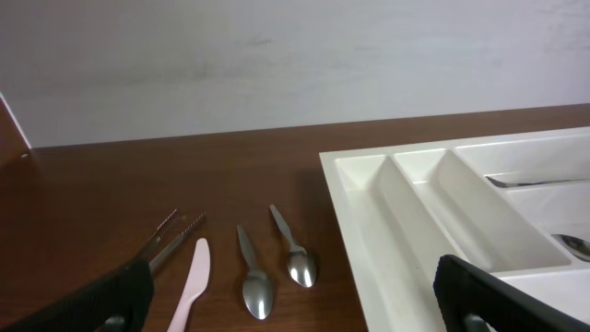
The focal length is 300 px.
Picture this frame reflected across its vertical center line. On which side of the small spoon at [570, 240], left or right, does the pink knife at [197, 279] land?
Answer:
Right
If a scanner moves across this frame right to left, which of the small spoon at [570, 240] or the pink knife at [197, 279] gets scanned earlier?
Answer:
The small spoon
